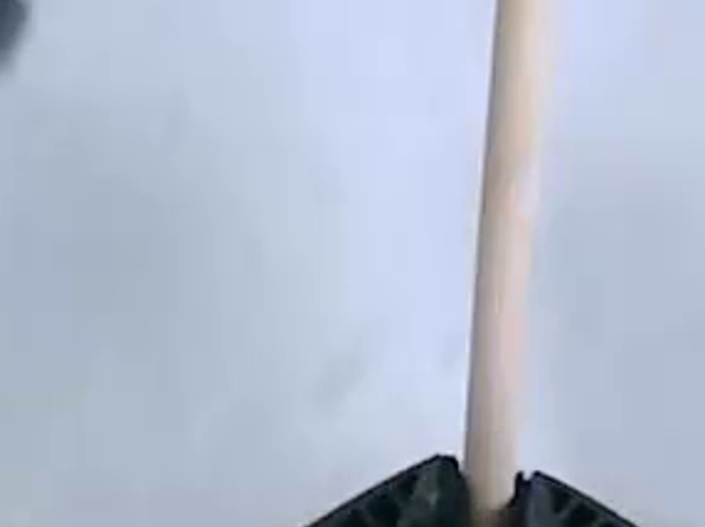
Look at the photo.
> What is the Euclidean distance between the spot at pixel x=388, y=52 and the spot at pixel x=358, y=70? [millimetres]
Straight line: 11 millimetres.
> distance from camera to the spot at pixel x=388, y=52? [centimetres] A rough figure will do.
Roughly 34 centimetres from the viewpoint.
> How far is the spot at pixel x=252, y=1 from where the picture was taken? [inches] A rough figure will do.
Around 14 inches.
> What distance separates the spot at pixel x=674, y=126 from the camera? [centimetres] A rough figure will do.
The depth is 34 centimetres.
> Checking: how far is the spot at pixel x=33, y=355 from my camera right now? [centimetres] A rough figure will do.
The spot at pixel x=33, y=355 sits about 30 centimetres away.
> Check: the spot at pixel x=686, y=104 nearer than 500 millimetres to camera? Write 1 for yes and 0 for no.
1
